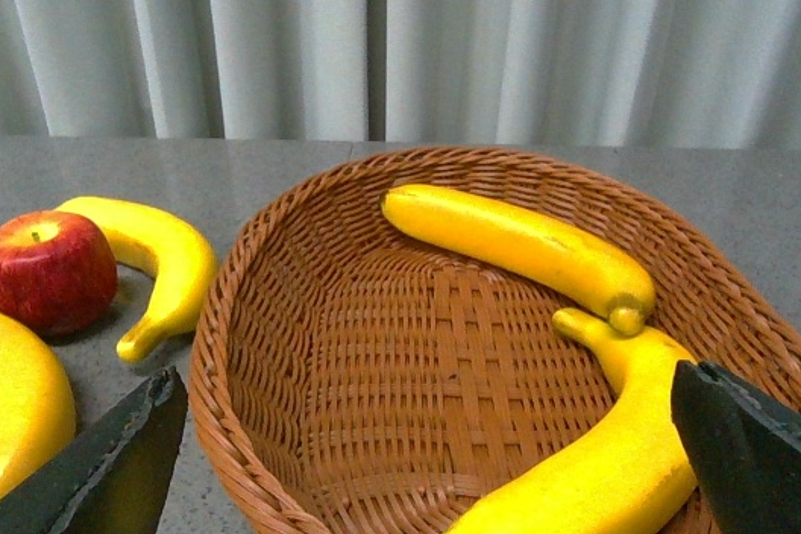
Operator: Bucketing x into two bins where bin 0 is the left half, which does the red apple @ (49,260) fall in, column 0 or column 1?
Robot: Column 0
Operator: Trimming one side off the image so that the red apple stays in, which side goes, the right or left?
Robot: Right
